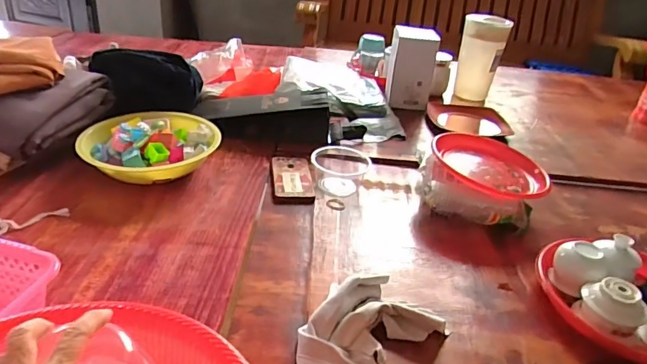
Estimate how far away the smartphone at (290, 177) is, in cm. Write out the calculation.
Edges: (272, 177), (312, 178)
True span across the view ≈ 8.1 cm
Span in pixels = √((312 − 272)² + (178 − 177)²) = 40 px
Focal length ≈ 470 px
Distance from the camera = focal length × true span / span in pixels = 470 × 8.1 / 40 = 95.2 cm
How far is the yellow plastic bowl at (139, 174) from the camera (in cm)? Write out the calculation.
Edges: (74, 142), (221, 142)
True span across the view ≈ 28.3 cm
Span in pixels = 221 − 74 = 147 px
Distance from the camera = focal length × true span / span in pixels = 470 × 28.3 / 147 = 90.5 cm
